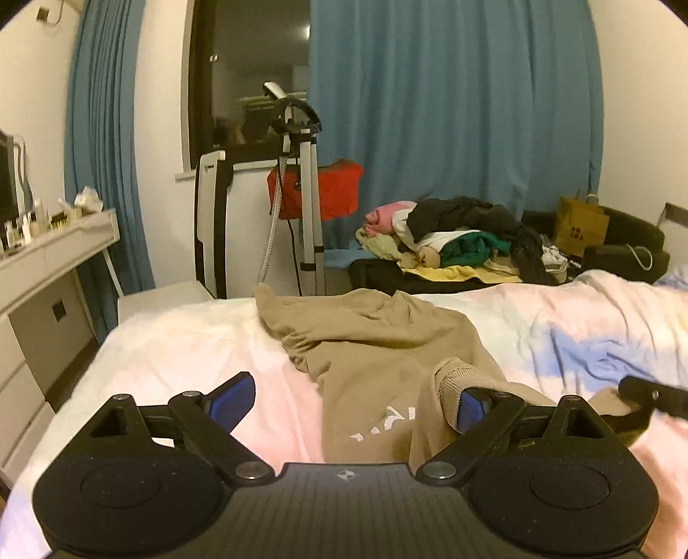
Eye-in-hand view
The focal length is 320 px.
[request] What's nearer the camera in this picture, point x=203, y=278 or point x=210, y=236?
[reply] Point x=210, y=236
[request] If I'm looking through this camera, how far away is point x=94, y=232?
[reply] 1132 mm
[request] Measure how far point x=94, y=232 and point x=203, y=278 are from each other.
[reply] 613 mm
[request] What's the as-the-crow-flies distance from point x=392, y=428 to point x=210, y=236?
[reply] 1003 mm
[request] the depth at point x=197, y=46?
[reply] 1254 mm
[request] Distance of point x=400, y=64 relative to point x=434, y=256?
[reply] 968 mm
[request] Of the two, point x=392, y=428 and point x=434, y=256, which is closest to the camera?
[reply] Point x=392, y=428
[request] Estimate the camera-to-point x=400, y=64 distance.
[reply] 1231 mm
